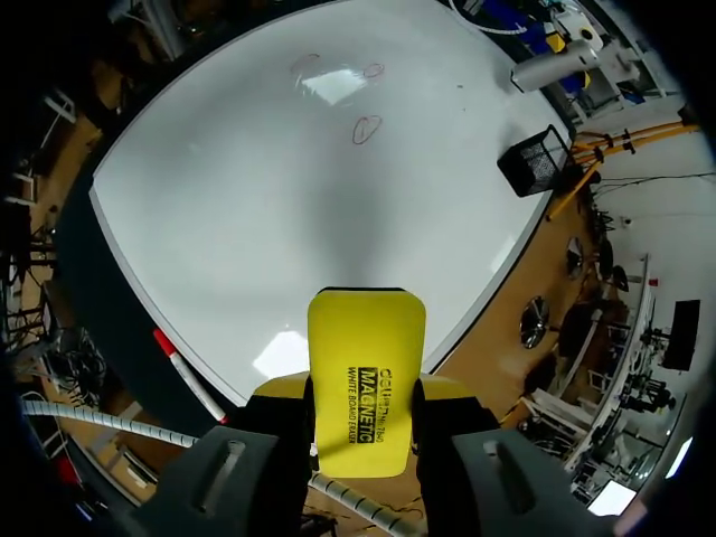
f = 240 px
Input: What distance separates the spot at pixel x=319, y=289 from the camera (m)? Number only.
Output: 0.247
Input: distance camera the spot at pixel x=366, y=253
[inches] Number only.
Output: 10.1
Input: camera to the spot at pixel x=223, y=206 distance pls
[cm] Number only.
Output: 22.0
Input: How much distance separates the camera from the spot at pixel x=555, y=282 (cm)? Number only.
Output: 138.5
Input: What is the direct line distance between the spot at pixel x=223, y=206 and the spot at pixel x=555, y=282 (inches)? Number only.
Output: 79.3
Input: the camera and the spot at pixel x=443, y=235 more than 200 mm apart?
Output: Yep.
